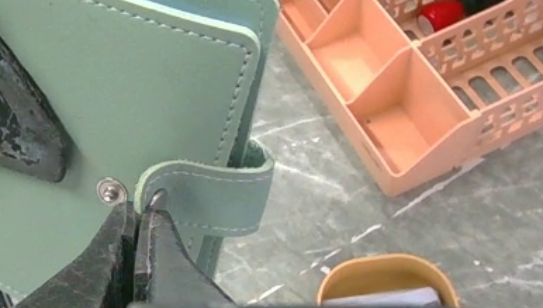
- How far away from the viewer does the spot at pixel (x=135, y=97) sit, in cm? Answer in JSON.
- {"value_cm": 14.1}
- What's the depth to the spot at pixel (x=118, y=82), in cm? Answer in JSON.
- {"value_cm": 14.0}
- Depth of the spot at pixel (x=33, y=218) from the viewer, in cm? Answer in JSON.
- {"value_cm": 16.6}
